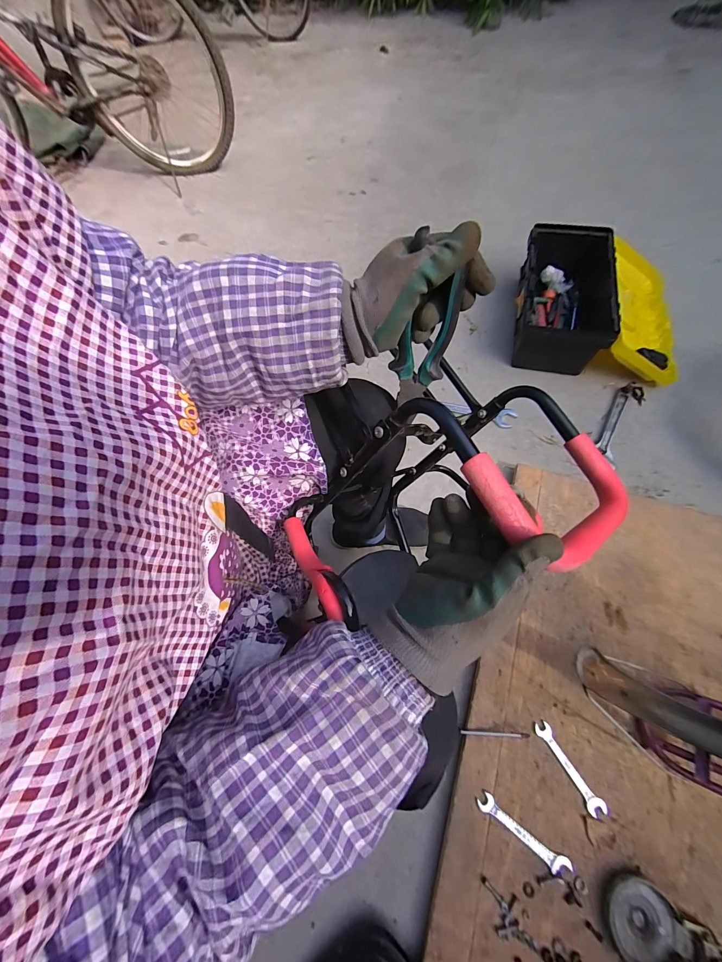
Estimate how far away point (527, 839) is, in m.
0.556
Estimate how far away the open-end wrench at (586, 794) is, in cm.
59.1
